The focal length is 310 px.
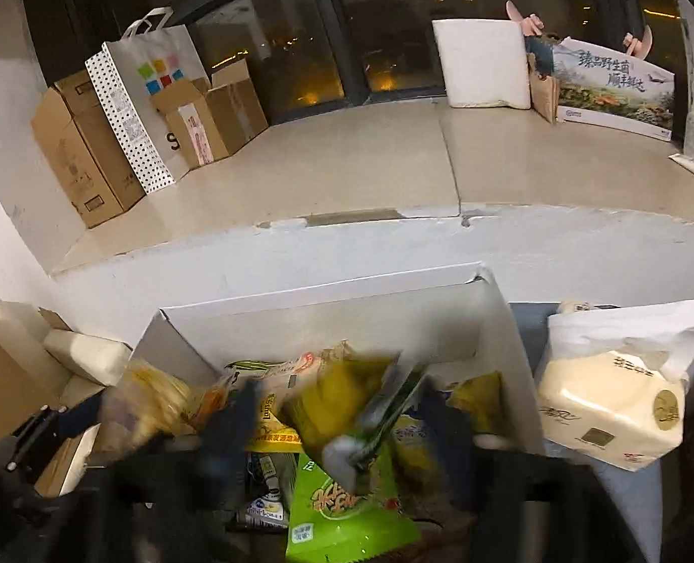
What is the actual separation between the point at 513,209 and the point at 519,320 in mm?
120

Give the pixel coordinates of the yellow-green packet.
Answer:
(356, 408)

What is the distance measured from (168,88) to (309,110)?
0.365 meters

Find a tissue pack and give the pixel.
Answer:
(608, 408)

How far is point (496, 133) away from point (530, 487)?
43.5 centimetres

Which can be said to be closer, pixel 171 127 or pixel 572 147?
pixel 572 147

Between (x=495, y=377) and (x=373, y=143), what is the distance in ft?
1.173

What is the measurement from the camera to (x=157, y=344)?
0.804 feet

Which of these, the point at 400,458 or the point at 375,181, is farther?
the point at 375,181

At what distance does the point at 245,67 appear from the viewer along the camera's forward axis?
2.072 ft

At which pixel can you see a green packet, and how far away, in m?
[341, 513], 0.132 m

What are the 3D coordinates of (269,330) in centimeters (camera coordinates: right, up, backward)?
(-6.6, -4.1, -25.5)

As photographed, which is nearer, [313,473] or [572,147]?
[313,473]

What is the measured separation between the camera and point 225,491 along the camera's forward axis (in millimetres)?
59

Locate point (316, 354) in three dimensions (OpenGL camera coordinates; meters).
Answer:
(-0.026, -0.062, -0.256)

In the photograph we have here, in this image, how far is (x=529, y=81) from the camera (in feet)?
1.317

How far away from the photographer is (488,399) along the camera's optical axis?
6.11 inches

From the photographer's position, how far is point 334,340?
0.256 m

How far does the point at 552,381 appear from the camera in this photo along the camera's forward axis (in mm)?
164

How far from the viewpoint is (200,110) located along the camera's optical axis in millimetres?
518
